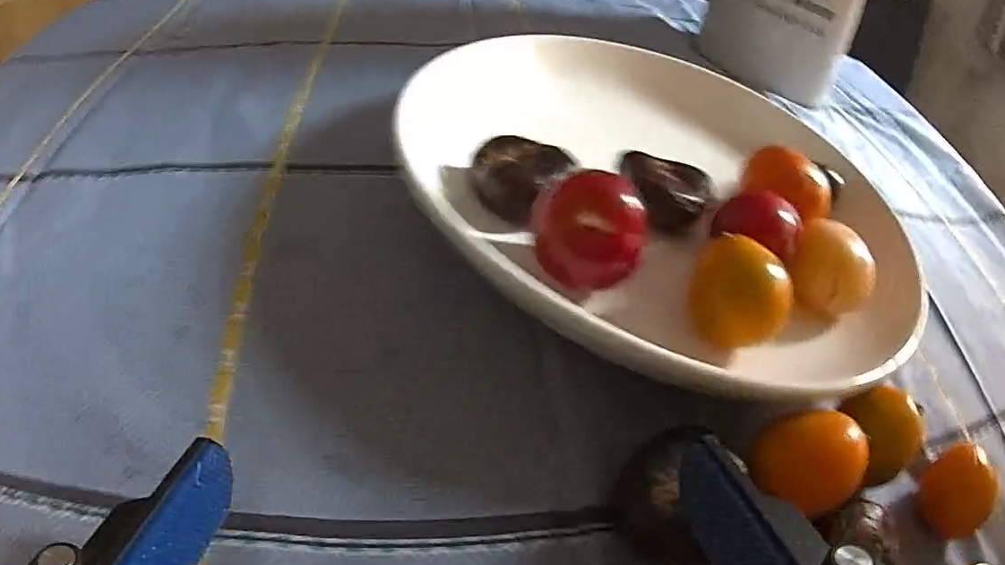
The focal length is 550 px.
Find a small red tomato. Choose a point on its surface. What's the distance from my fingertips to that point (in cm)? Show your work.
Where the fingertips would meet: at (453, 434), depth ≈ 13.1 cm
Small red tomato: at (588, 221), depth ≈ 17.0 cm
Forward = object depth − fingertip depth = 17.0 − 13.1 = 3.9 cm
Right of the fingertips ≈ 4.3 cm
Down from the fingertips ≈ -5.7 cm
Straight-line distance = √(forward² + right² + down²) = √(3.9² + 4.3² + (-5.7)²) = 8.1 cm
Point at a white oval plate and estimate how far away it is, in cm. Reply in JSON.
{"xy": [598, 99], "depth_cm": 30.6}
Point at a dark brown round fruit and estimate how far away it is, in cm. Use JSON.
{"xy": [674, 192], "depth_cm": 21.1}
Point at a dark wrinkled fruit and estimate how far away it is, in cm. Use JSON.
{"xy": [509, 172], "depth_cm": 20.9}
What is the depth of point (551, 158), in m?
0.214
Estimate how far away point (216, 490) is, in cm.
10.1
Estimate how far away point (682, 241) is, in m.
0.221
